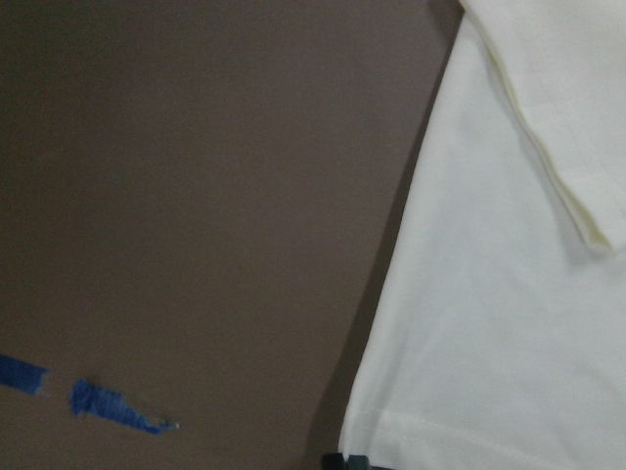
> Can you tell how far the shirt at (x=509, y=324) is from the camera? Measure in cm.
16.7 cm
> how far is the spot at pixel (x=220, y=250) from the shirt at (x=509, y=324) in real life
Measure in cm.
10.9 cm
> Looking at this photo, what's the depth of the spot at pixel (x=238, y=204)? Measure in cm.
16.7 cm
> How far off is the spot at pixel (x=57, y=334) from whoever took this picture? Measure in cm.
16.4 cm
